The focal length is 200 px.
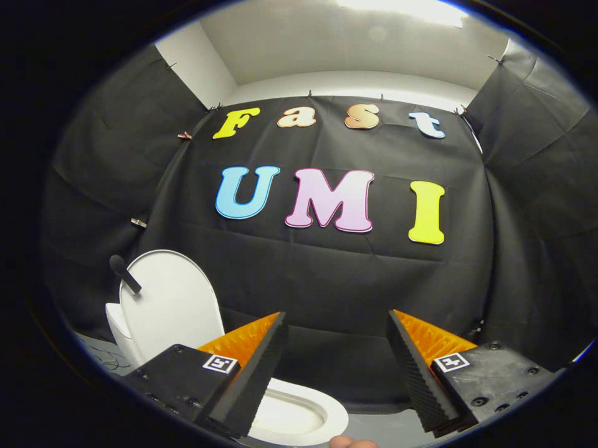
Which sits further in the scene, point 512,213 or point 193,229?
point 193,229

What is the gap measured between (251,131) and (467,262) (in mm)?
1427

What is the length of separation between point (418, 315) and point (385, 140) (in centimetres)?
96.8

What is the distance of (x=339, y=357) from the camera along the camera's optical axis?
1.994 ft

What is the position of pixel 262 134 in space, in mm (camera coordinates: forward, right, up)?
(1116, -243, 617)

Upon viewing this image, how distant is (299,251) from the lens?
79.7 cm

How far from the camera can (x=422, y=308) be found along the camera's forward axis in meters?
0.612

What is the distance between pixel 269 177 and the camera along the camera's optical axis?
0.971 m

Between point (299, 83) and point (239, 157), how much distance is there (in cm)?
95.7

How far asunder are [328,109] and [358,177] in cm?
63.2

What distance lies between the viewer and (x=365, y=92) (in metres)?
1.119

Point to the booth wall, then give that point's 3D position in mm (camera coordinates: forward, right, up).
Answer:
(334,280), at (726, 128, -241)

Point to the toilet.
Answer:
(115, 326)

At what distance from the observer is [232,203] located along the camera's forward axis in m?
0.963

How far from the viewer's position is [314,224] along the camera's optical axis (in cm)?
82.8

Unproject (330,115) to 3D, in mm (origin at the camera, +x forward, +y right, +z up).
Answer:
(1058, 153, 751)

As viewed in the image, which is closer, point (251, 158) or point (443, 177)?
point (443, 177)

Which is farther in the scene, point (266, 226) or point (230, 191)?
point (230, 191)

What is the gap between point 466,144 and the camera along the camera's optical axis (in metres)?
0.808
